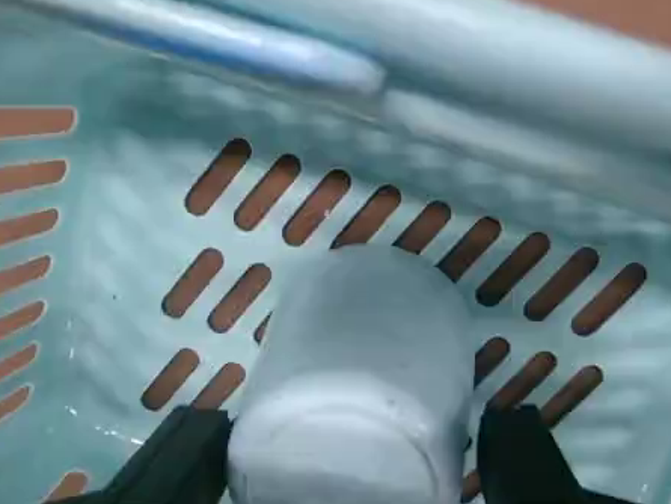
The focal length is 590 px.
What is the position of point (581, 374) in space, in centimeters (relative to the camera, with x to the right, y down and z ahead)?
(9.3, 4.6, 21.2)

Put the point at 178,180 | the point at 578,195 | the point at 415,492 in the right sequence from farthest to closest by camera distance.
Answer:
the point at 178,180 → the point at 578,195 → the point at 415,492

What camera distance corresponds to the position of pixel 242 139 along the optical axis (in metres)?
0.21

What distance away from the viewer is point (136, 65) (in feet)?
0.66

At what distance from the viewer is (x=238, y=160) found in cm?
20.9

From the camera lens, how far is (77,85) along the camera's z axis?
0.19 meters

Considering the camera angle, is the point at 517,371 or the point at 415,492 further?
the point at 517,371

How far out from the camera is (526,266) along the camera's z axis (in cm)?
20.3

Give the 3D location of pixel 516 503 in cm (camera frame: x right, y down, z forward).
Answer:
(3.2, 4.4, 10.0)

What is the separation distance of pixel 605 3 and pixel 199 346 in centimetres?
18.9

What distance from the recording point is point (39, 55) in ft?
0.55

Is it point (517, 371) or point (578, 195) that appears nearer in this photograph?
point (578, 195)

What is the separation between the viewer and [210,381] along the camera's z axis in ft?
0.77

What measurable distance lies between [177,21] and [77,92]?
15.4 centimetres

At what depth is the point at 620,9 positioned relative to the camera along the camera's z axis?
0.587 ft

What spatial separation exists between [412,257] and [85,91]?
0.394 ft

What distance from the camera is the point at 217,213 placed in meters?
0.21

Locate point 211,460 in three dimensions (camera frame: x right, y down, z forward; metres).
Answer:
(-0.025, 0.043, 0.123)

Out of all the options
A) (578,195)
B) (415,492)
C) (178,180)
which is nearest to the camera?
(415,492)

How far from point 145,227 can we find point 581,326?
0.16 metres

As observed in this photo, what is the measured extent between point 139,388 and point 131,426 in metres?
0.02

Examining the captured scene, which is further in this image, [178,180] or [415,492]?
[178,180]

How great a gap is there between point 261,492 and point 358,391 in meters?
0.03
